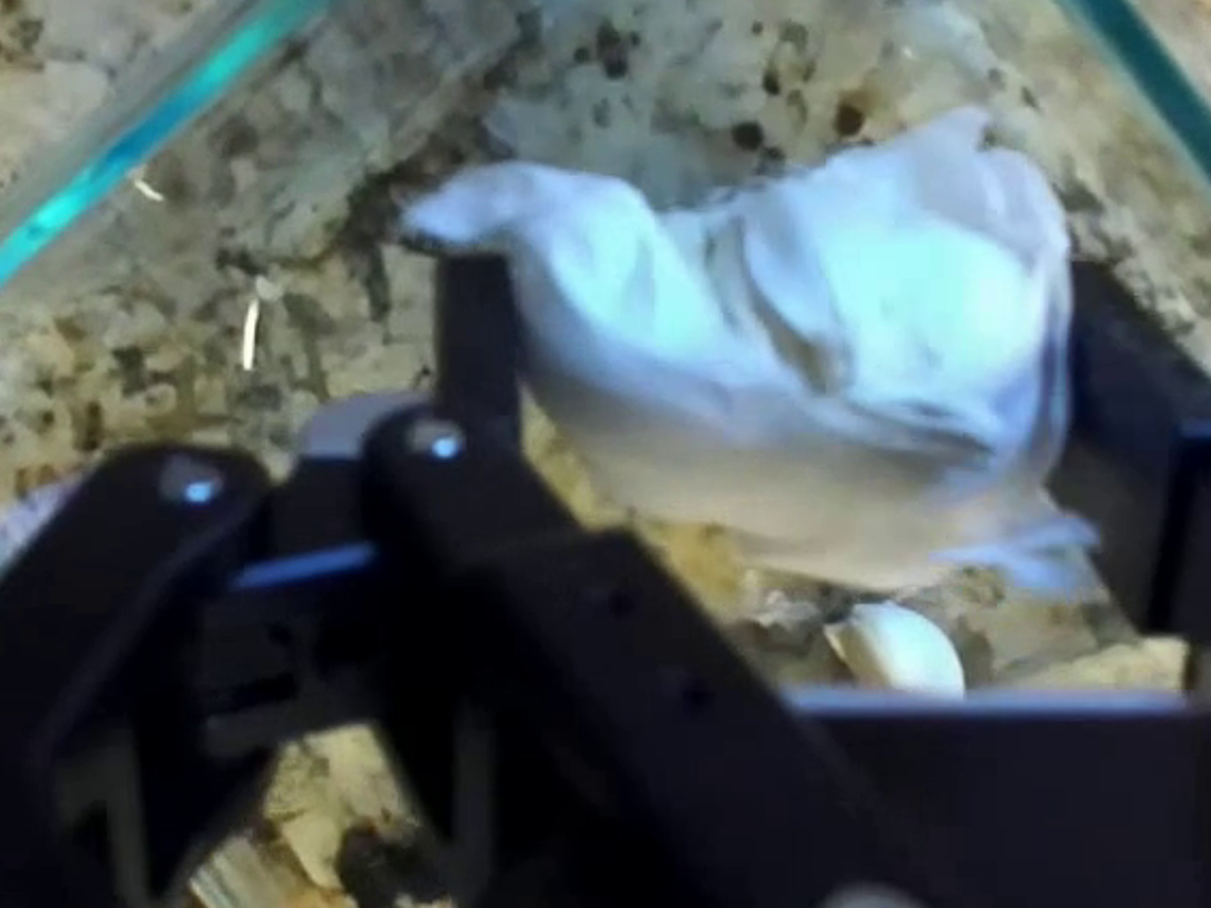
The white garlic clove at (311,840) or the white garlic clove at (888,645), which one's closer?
the white garlic clove at (888,645)
